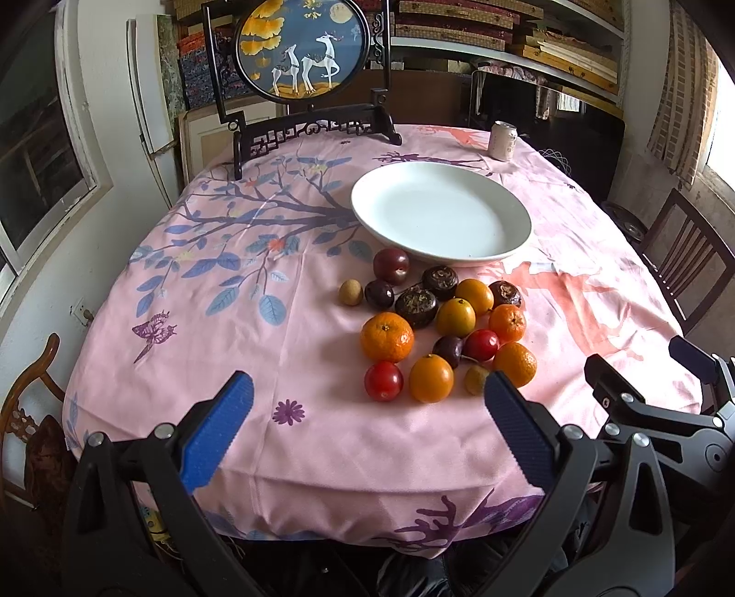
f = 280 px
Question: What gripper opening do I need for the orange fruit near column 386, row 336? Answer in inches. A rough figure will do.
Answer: 2 in.

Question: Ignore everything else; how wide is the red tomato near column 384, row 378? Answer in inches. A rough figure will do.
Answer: 1 in.

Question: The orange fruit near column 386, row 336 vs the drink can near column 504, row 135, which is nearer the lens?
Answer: The orange fruit.

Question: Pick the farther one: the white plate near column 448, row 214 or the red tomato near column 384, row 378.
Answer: The white plate.

